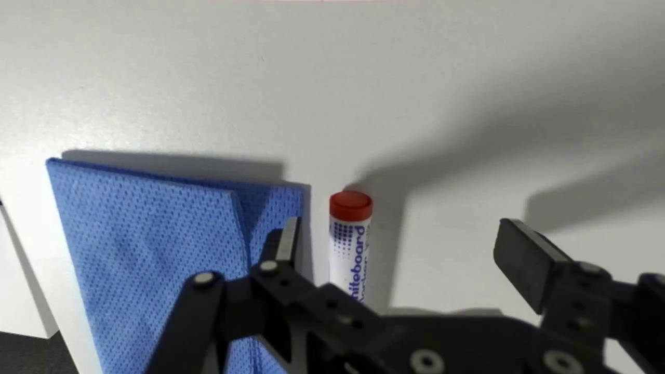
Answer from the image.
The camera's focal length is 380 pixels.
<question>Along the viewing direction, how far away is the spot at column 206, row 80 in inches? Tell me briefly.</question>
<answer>Around 6.8in.</answer>
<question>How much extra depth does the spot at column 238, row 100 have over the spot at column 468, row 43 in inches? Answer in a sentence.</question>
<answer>The spot at column 238, row 100 sits 0.9in further back.</answer>
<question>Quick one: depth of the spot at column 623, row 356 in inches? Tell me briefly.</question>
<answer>Maybe 7.9in.</answer>
